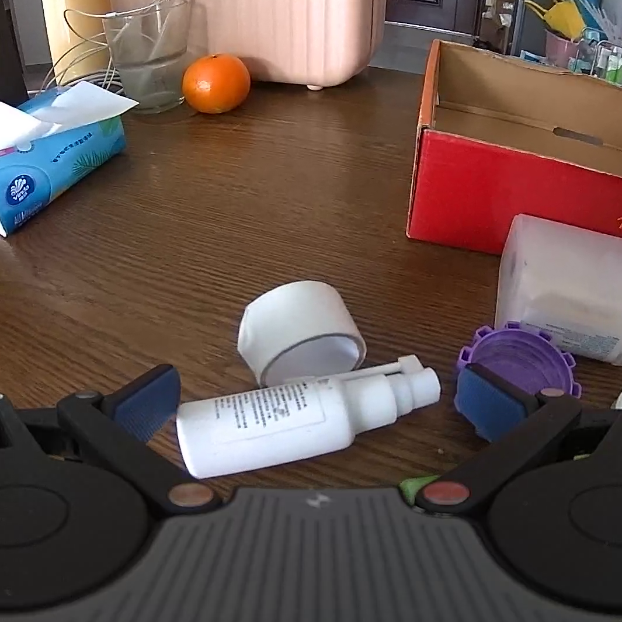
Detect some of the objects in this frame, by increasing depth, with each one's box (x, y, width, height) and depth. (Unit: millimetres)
white plastic bottle: [176, 369, 264, 110], 138 mm
white cylindrical cap: [238, 281, 128, 105], 149 mm
white cylindrical cap: [388, 368, 53, 47], 155 mm
purple plastic gear: [457, 322, 125, 76], 166 mm
orange fruit: [182, 54, 69, 60], 357 mm

